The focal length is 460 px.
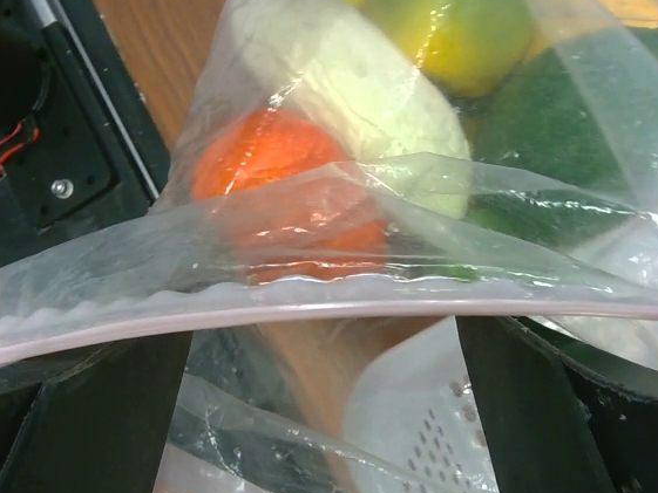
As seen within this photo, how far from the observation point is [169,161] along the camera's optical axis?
0.310 metres

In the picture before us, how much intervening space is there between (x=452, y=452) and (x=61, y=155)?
31.9 centimetres

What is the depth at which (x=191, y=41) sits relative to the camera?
313 mm

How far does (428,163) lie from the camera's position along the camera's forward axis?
177 millimetres

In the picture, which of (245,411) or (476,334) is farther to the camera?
(245,411)

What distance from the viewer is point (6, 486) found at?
2.59 inches

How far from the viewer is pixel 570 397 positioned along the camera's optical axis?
8.1 centimetres

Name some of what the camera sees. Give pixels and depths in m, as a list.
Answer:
- black base rail (72, 143): 0.315 m
- pink zip strip (294, 307): 0.101 m

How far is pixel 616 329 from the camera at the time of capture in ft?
0.813

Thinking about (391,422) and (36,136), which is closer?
(391,422)

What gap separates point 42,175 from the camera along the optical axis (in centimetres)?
31.7

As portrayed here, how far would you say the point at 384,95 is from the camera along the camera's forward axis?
6.92 inches

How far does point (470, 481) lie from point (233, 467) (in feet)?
0.480

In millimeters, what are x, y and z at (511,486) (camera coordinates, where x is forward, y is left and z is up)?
(107, -43, -56)

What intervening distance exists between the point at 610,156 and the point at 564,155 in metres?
0.020

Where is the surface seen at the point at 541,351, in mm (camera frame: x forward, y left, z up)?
(92, -43, -21)

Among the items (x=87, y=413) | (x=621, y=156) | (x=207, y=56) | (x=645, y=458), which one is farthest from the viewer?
(x=207, y=56)

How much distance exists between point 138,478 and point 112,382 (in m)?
0.030
